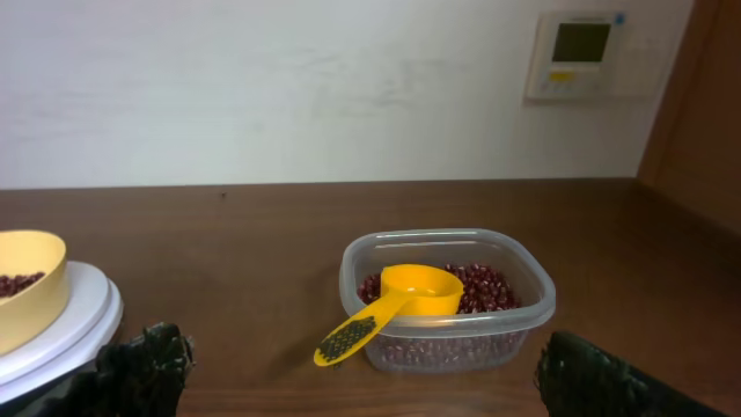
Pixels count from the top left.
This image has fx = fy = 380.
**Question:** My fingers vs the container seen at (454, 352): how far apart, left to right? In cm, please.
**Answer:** 6.4 centimeters to the right

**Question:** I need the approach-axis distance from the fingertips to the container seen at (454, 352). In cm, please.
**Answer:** 13.7 centimeters

